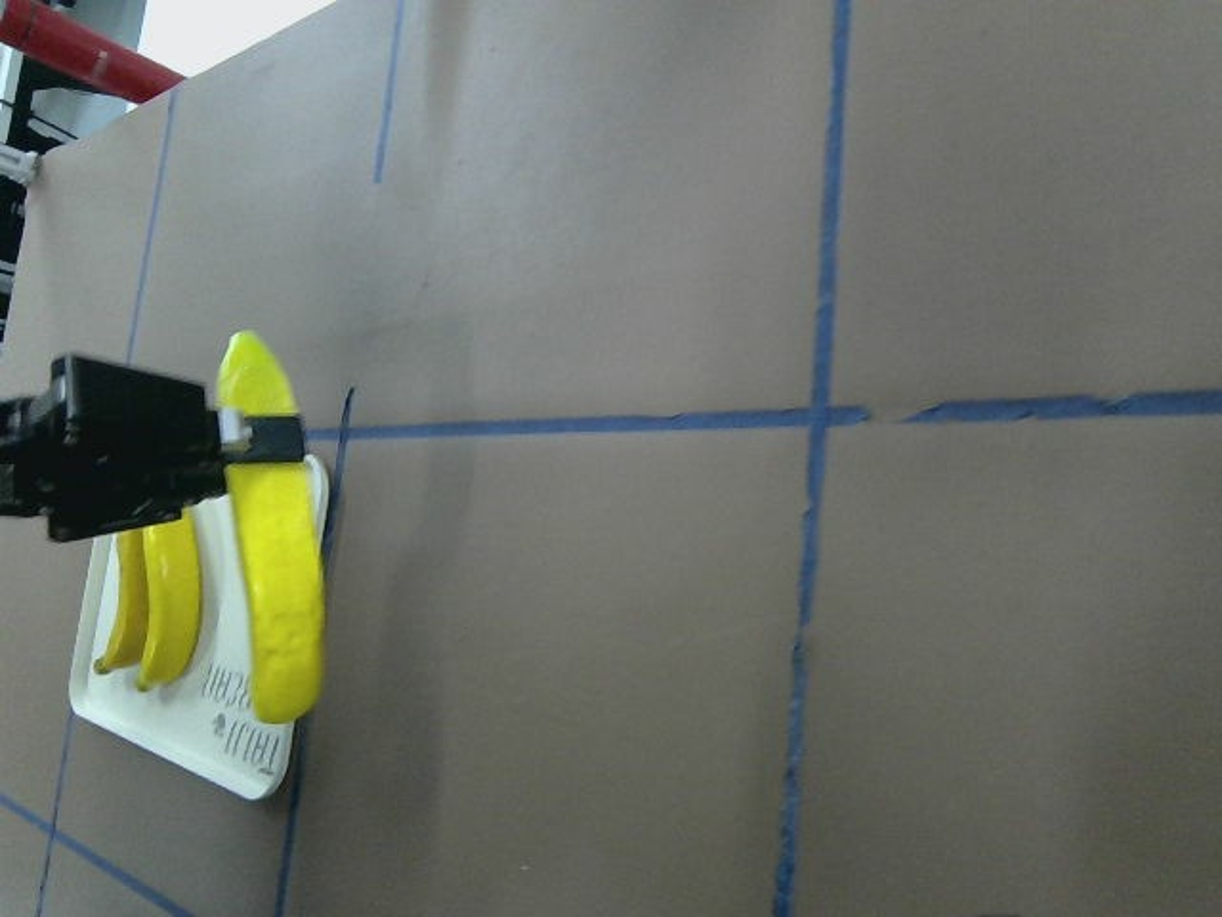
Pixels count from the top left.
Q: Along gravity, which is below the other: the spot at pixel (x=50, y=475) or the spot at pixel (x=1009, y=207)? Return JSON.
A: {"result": "spot at pixel (x=1009, y=207)"}
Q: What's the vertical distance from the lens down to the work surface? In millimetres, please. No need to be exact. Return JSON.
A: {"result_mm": 410}
